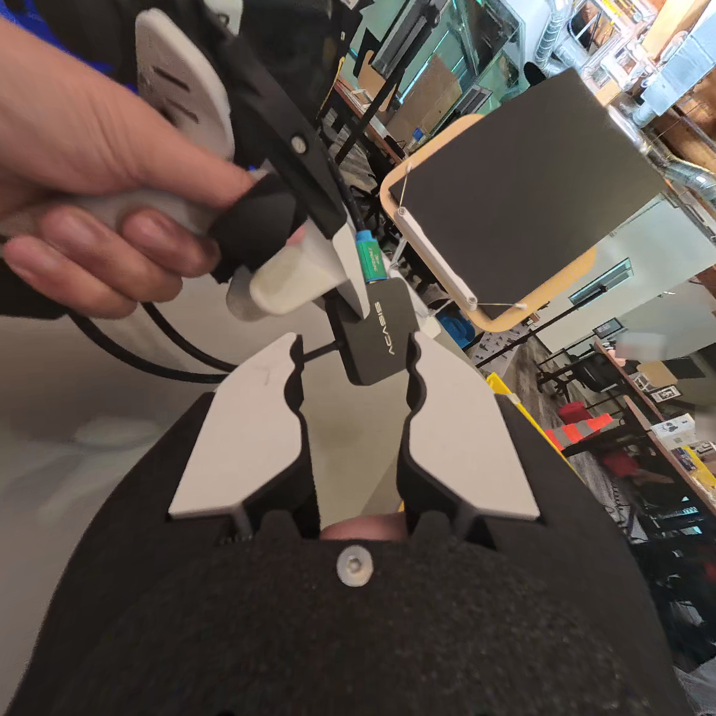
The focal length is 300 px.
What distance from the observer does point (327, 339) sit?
400 mm

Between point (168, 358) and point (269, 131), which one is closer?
point (269, 131)

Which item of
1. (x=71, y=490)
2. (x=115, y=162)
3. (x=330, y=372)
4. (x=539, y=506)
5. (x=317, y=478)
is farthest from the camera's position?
(x=330, y=372)

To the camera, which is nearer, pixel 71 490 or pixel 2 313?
pixel 2 313

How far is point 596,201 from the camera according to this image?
0.516 metres

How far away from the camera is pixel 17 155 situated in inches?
3.26

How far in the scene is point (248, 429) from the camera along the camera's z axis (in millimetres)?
78

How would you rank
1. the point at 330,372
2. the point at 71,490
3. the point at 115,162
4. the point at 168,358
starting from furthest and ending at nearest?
the point at 330,372
the point at 168,358
the point at 71,490
the point at 115,162

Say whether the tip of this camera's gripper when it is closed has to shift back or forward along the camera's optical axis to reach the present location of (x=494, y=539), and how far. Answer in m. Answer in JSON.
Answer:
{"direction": "back", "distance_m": 0.087}

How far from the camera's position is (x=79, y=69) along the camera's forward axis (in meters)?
0.085

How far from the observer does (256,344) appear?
312 mm

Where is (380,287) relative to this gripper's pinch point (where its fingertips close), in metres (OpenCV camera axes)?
(0.015, -0.035, 0.048)

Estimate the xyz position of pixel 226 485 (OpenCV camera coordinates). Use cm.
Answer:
(-2.9, 2.8, 6.5)

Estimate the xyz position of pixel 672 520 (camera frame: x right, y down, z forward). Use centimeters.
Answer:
(400.3, 207.1, 382.2)

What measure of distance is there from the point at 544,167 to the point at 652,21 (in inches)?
199.48

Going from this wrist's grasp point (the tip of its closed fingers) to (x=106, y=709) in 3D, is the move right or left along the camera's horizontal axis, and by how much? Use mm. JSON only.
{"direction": "left", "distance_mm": 30}

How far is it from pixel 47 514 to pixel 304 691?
7.75 inches

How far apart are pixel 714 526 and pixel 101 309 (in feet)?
11.662

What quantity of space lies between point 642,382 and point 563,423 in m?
0.988

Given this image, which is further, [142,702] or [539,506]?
[539,506]

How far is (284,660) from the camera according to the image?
0.040m

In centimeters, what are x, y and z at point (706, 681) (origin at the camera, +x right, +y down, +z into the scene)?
(190.0, 176.3, 163.9)

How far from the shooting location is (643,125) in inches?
145.20

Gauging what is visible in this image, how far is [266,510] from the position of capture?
0.066 metres

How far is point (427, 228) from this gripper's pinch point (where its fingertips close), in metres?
0.434

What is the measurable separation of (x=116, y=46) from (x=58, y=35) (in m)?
0.021
